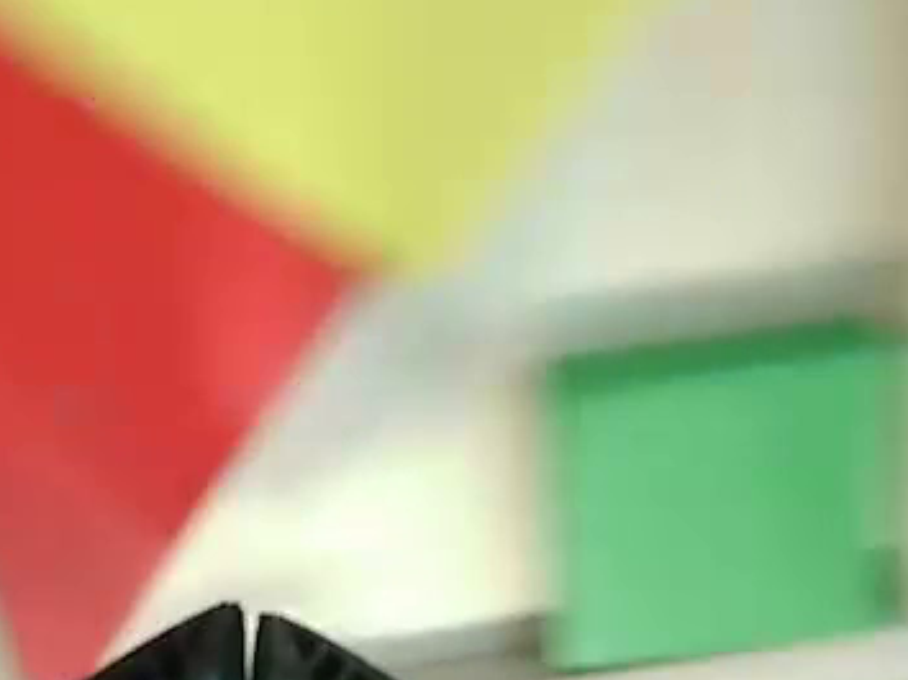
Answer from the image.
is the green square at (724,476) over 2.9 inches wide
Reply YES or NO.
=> NO
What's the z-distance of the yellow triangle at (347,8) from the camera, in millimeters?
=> Around 99 millimeters
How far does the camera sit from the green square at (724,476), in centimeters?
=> Around 11.9 centimeters
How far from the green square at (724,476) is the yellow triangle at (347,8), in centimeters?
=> Around 6.0 centimeters
